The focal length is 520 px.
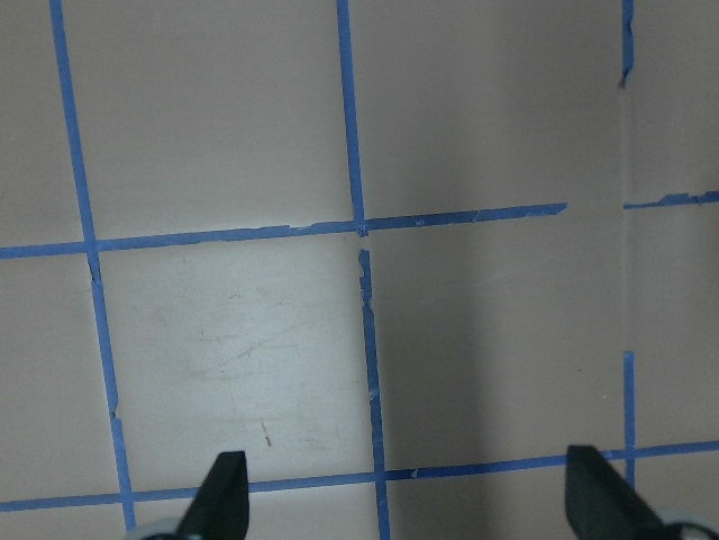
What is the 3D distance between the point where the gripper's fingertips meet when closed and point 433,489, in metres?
0.377

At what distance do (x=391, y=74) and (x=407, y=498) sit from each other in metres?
0.392

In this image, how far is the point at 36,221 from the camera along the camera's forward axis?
18.03 inches

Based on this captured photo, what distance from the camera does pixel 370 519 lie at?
50.3 centimetres

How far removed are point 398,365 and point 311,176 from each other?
0.189m

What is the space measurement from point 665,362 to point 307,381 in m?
0.337

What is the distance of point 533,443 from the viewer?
497 millimetres

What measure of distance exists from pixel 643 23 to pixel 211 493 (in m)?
0.505

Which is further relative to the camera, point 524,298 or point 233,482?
point 524,298

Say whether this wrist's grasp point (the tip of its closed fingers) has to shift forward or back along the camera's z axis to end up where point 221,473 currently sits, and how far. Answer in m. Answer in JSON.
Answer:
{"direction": "back", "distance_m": 0.029}

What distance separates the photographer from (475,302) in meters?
0.477

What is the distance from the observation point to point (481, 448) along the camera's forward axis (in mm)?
496

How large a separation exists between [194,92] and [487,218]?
277mm

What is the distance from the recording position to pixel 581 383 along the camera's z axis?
490mm

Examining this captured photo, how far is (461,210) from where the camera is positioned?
0.466m

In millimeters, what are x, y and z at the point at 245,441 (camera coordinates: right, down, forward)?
(-110, 159, 490)

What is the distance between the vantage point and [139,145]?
452mm

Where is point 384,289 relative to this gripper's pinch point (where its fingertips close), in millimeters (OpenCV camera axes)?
(8, -42, 313)

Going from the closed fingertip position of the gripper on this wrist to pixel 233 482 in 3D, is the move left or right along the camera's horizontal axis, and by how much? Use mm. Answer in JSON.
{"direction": "left", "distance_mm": 45}

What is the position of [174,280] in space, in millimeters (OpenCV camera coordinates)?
(-169, 8, 468)

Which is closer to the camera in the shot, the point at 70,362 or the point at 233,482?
the point at 233,482

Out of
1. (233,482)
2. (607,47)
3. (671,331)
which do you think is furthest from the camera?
(671,331)

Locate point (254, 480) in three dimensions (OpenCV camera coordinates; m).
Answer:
(-0.103, 0.198, 0.495)

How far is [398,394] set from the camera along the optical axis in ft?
1.598

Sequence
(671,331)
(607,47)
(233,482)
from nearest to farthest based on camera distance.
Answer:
(233,482)
(607,47)
(671,331)

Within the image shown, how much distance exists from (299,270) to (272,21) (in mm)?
213

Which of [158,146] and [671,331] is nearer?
[158,146]
